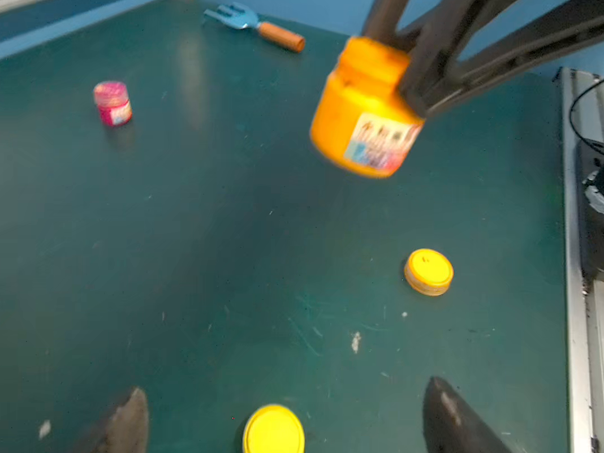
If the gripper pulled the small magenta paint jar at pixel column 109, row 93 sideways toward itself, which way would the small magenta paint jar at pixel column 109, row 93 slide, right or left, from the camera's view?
Right.
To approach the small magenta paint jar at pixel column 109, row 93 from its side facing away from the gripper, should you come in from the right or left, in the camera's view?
Left.
